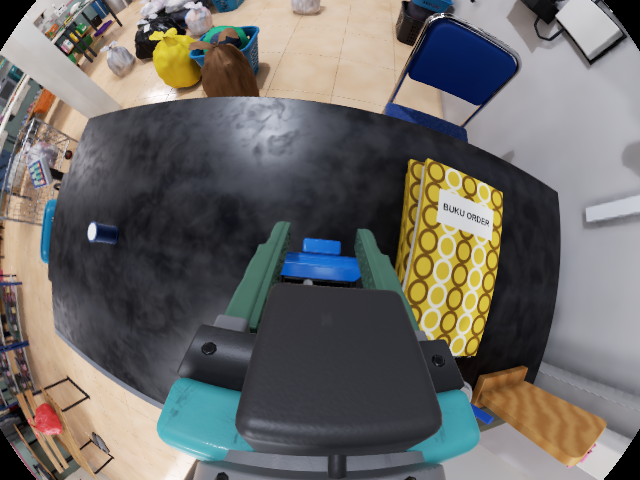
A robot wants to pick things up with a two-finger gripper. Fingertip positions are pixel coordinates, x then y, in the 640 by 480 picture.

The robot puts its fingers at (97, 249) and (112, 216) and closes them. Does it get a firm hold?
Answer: Yes

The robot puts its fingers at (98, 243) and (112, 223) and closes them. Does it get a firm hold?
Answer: Yes

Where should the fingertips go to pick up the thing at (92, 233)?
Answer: [[103, 249], [107, 218]]

